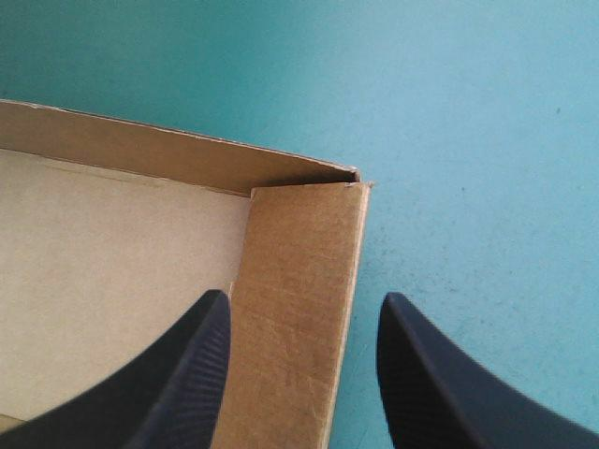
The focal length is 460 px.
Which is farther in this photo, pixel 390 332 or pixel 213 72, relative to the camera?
pixel 213 72

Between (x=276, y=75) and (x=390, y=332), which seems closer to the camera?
(x=390, y=332)

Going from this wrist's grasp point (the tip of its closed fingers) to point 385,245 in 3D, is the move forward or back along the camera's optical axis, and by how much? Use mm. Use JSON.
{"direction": "forward", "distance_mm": 191}

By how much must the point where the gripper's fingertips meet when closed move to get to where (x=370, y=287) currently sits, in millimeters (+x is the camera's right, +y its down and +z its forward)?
(47, 25, 187)

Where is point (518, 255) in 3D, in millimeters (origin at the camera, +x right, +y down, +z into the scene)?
(145, 35, 308)

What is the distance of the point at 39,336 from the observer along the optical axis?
304 mm

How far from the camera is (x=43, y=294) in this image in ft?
1.014

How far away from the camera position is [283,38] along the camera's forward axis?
345 millimetres

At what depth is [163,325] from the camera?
30.2 centimetres

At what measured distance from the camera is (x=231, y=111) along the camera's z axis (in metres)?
0.337

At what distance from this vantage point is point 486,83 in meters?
0.331

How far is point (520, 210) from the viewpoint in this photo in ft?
1.028

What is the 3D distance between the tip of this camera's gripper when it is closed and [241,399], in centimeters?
11.5

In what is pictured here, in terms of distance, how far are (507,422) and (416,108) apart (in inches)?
11.28

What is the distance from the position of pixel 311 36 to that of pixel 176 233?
0.174 meters

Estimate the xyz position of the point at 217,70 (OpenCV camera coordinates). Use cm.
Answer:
(-6.0, -9.8, 34.3)

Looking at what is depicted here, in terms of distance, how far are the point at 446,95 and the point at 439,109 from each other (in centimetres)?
1.2

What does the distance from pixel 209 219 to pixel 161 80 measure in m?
0.114

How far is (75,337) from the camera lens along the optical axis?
0.303 meters

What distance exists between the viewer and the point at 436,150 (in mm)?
324

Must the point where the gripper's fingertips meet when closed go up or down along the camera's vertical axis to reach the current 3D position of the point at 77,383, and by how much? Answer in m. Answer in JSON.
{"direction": "down", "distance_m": 0.084}

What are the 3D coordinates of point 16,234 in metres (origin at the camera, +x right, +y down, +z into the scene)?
(-0.192, 0.021, 0.317)

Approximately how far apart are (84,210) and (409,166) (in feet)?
0.740

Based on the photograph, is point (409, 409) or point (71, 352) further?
point (71, 352)

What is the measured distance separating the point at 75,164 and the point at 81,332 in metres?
0.114
